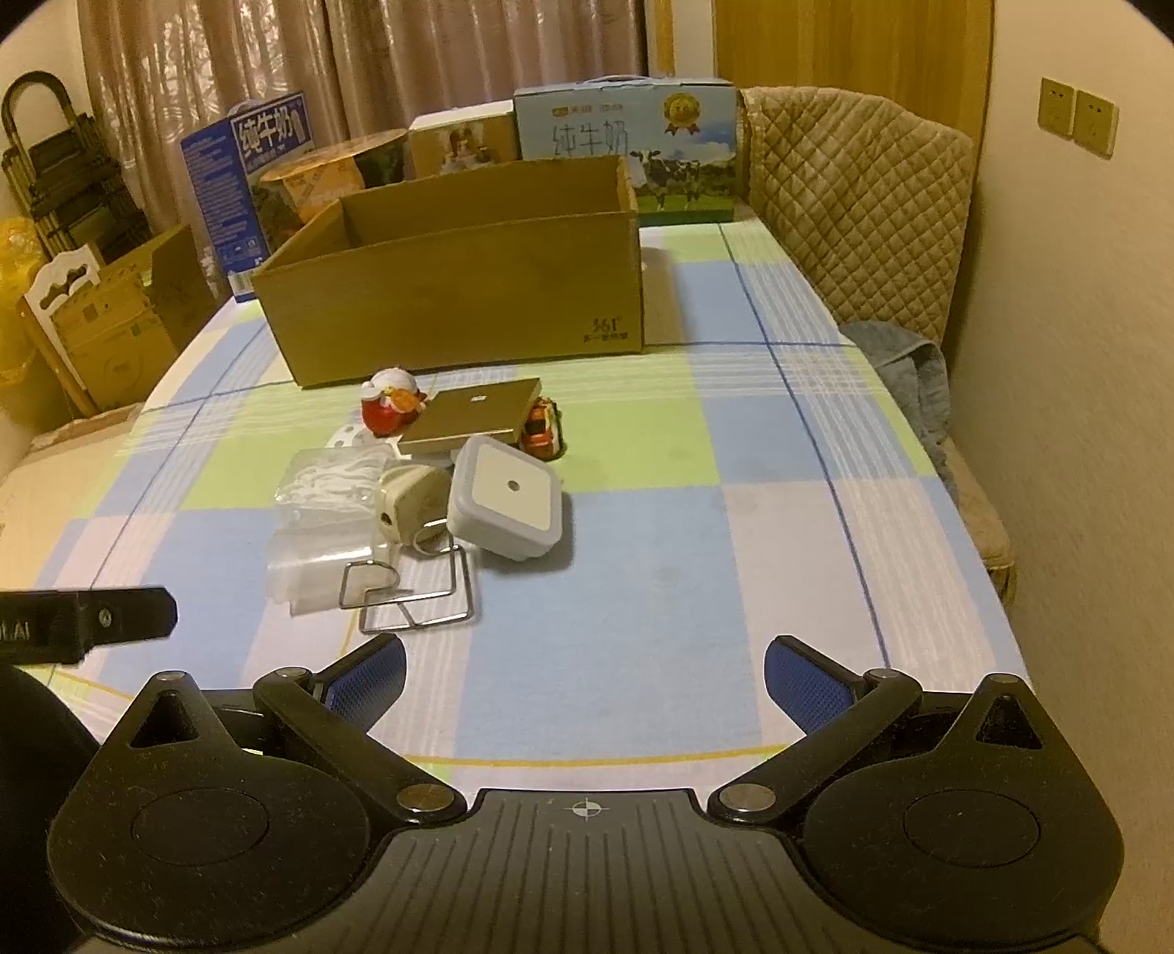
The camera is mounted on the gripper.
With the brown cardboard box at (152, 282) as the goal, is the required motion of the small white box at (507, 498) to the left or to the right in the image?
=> left
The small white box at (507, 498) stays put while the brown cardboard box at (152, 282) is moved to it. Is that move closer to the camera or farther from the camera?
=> closer
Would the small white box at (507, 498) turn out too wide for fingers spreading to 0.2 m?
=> nope
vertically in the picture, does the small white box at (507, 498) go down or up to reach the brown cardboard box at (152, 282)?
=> up
